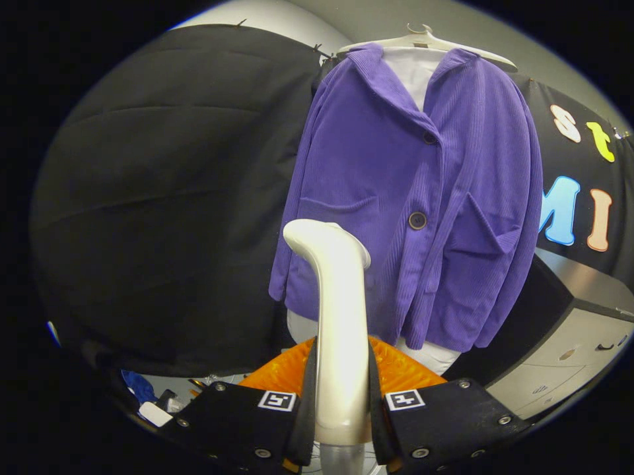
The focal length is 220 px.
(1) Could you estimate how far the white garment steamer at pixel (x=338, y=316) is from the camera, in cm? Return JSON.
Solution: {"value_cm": 11.1}
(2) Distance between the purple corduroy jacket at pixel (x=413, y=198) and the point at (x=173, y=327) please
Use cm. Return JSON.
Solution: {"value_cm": 98.9}
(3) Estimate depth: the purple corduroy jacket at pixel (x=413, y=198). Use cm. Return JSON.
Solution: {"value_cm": 22.4}
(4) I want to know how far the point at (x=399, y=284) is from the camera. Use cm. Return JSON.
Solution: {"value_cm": 22.5}
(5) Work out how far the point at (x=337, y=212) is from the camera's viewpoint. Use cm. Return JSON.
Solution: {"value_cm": 28.5}
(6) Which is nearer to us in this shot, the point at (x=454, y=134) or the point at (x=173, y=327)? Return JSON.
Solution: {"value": "point at (x=454, y=134)"}
